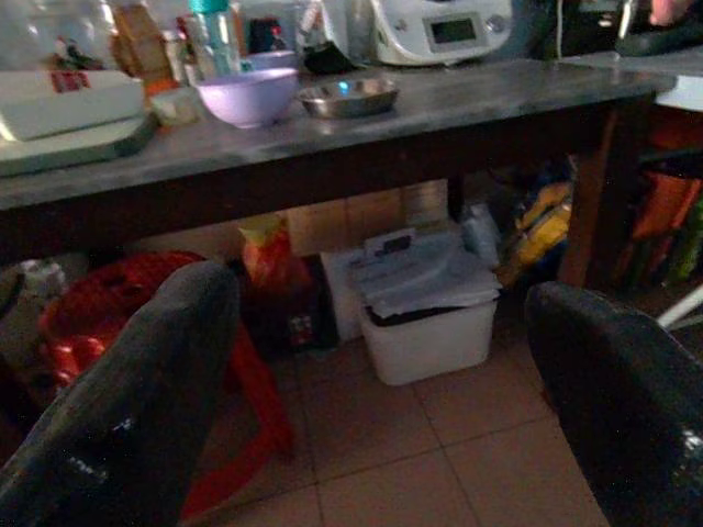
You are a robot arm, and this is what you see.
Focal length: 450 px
Give me the depth of the surface at column 334, row 290. In mm, please.
1190 millimeters

Checking: how far is the surface at column 291, row 226 from my camera right now, in mm?
1108 millimeters

Estimate the distance from the camera to the surface at column 566, row 422. In mm, please.
86 millimeters

depth of the surface at column 684, row 251
In mm, please.
1210 millimeters

